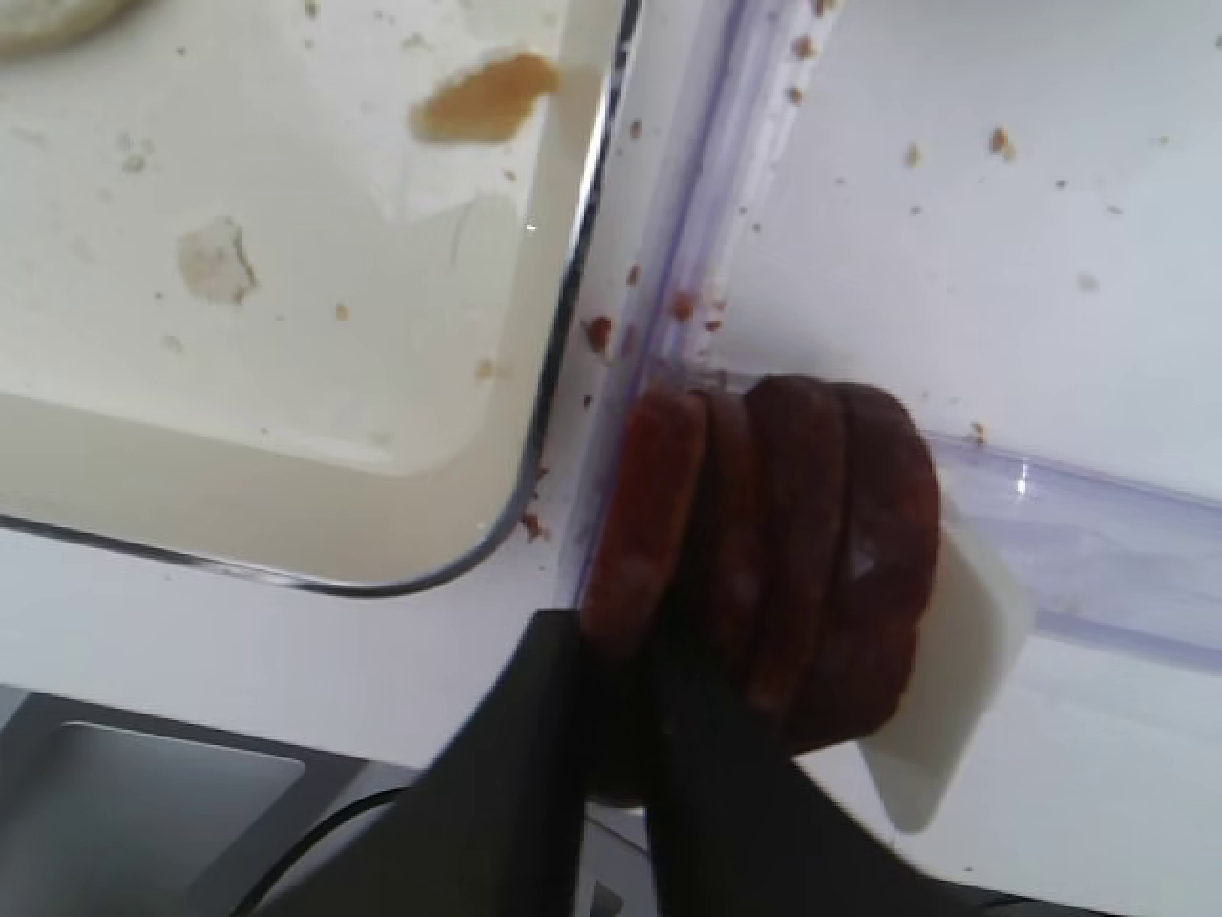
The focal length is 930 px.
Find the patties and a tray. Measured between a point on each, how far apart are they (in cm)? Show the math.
Patties: at (648, 518), depth ≈ 10.8 cm
Tray: at (289, 518), depth ≈ 16.0 cm
Offset in the image plane ≈ 6.0 cm
Depth offset = 16.0 - 10.8 = 5.2 cm
Total distance = sqrt(offset in the image plane^2 + depth offset^2) = sqrt(6.0^2 + 5.2^2) = 7.9 cm
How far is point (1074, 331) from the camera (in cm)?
16.0
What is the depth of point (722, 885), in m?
0.065
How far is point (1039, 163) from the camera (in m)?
0.149
